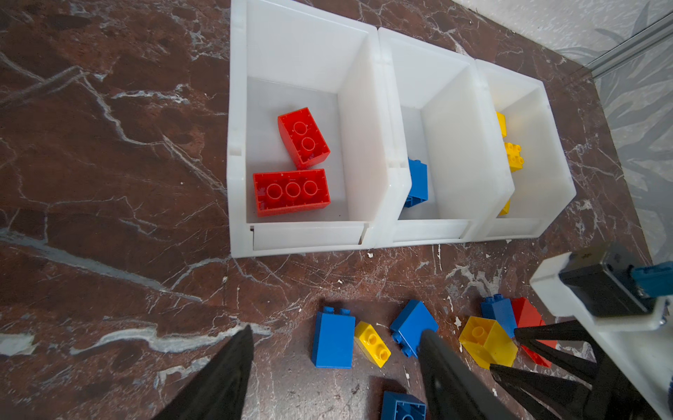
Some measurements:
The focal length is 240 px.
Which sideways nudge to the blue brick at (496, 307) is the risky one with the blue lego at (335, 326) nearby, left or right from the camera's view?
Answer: left
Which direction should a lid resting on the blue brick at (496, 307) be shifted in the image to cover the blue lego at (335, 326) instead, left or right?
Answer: left
